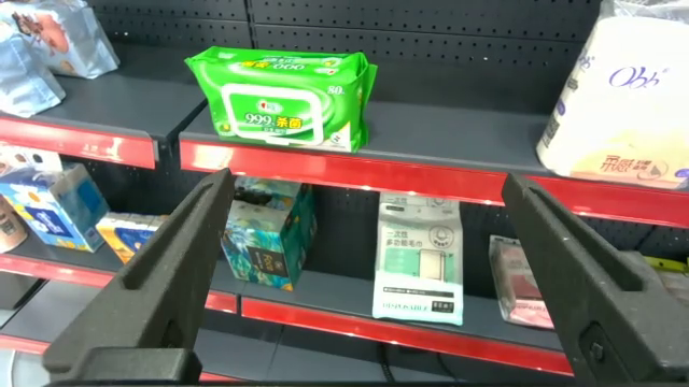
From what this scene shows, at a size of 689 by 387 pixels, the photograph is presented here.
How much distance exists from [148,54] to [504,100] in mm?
607

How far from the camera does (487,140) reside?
17.56 inches

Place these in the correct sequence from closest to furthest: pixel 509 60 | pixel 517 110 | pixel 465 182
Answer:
1. pixel 465 182
2. pixel 517 110
3. pixel 509 60

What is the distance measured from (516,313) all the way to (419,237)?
223mm

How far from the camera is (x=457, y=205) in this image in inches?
28.79

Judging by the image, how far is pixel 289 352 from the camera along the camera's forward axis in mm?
918

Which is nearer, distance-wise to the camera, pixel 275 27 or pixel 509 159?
pixel 509 159

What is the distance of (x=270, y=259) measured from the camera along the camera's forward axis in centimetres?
63.1

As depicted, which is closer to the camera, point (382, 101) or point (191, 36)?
point (382, 101)

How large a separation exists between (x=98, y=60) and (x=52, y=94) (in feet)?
0.327

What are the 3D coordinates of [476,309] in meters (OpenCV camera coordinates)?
(0.253, 0.217, 0.690)

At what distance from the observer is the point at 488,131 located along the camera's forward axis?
0.462 m

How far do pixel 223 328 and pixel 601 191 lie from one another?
0.907 m

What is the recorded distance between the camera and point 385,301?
2.142ft

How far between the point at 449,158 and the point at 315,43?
13.77 inches

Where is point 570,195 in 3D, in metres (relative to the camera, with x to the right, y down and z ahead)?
(0.252, -0.003, 0.401)

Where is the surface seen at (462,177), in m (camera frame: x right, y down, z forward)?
(0.133, -0.022, 0.407)

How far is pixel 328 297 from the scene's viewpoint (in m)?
0.685

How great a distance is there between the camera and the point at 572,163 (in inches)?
15.13

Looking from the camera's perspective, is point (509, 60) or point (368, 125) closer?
point (368, 125)

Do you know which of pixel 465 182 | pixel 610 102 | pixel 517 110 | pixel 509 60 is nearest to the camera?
pixel 610 102

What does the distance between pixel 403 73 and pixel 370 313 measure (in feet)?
1.405

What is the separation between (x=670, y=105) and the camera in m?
0.325
